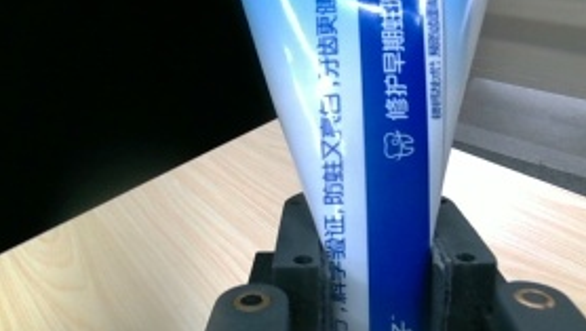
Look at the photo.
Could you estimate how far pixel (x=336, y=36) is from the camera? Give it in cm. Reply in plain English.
The camera is separated from pixel (x=336, y=36) by 7.6 cm.
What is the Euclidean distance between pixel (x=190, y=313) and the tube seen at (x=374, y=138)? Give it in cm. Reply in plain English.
Measured point to point, pixel (x=190, y=313) and the tube seen at (x=374, y=138) are 29.4 cm apart.
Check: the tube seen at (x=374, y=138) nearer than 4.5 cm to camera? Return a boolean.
false
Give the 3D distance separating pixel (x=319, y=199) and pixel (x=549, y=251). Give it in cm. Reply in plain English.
The straight-line distance between pixel (x=319, y=199) and pixel (x=549, y=251) is 30.2 cm.
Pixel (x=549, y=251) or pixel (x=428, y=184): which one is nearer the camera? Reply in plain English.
Between pixel (x=428, y=184) and pixel (x=549, y=251), the nearer to the camera turns out to be pixel (x=428, y=184).
